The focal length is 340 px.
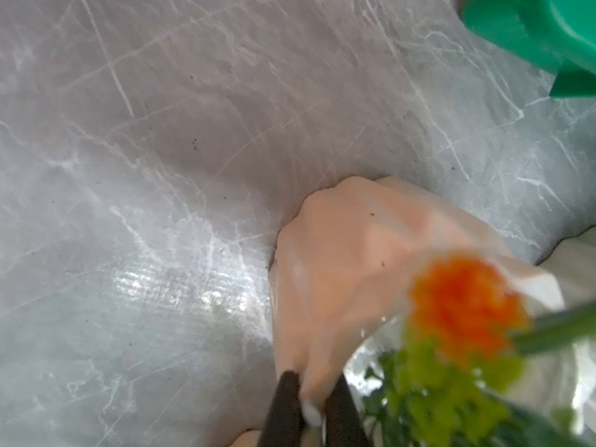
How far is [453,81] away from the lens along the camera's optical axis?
14.4 cm

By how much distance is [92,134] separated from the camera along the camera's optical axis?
134 mm

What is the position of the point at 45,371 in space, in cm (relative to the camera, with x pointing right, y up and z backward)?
(-11.1, -6.0, -16.3)

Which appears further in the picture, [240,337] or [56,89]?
[240,337]

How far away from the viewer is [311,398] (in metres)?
0.084

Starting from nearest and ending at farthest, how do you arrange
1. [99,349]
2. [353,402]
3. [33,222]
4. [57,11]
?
[353,402]
[57,11]
[33,222]
[99,349]

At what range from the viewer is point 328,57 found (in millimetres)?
135

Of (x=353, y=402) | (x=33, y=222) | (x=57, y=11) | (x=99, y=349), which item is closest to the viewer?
(x=353, y=402)

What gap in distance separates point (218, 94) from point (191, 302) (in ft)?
0.284

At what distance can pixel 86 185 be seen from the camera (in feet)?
0.460

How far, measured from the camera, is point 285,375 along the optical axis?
0.094 metres

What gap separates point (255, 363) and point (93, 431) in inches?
3.17

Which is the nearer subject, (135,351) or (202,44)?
(202,44)

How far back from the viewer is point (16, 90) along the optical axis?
127 mm

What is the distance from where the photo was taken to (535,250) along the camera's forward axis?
0.175 m

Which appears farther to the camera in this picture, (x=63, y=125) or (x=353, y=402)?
(x=63, y=125)

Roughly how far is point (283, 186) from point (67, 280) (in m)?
0.097

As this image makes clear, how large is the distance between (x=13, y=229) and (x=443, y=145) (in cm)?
18.2

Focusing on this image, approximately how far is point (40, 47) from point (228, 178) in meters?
0.079

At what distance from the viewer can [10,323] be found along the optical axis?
0.154m

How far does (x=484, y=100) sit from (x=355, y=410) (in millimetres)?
135

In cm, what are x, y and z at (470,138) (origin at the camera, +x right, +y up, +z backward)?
(8.0, 3.7, -15.2)

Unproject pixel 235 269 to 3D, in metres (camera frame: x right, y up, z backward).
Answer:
(-0.028, -0.019, -0.159)
